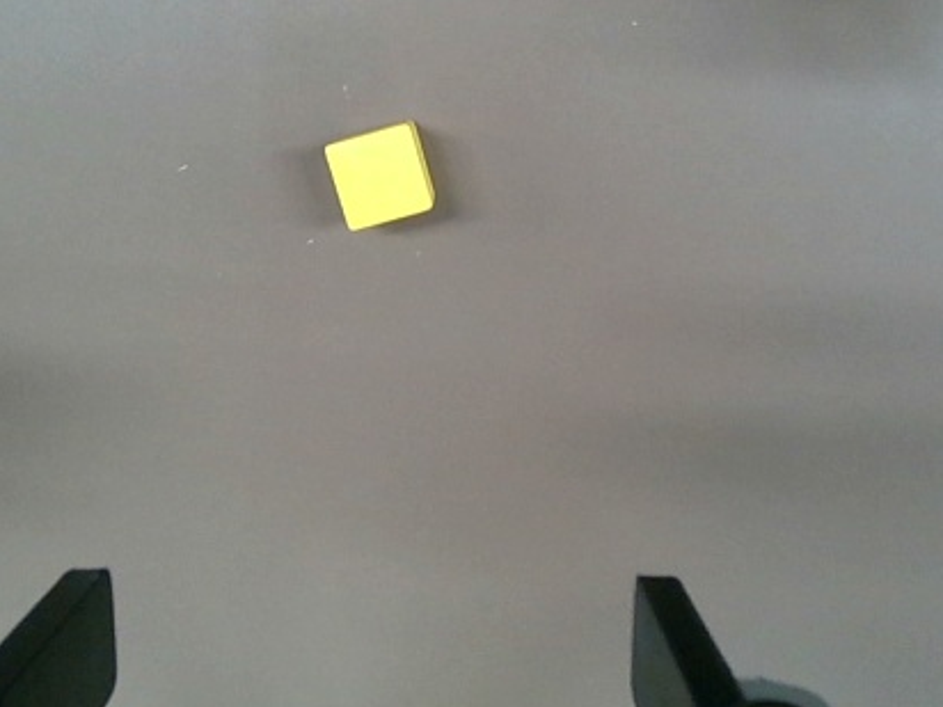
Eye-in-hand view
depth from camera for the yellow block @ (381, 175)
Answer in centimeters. Depth: 49.2 cm.
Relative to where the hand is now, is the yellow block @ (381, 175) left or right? Left, judging by the image.
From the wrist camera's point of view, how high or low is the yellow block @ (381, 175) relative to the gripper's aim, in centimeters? Estimate: 7.7 cm up.
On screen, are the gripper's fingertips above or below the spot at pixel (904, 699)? The gripper's fingertips appear above the spot at pixel (904, 699) in the photo.
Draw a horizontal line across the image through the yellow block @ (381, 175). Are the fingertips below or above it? In the image, the fingertips are below the yellow block @ (381, 175).
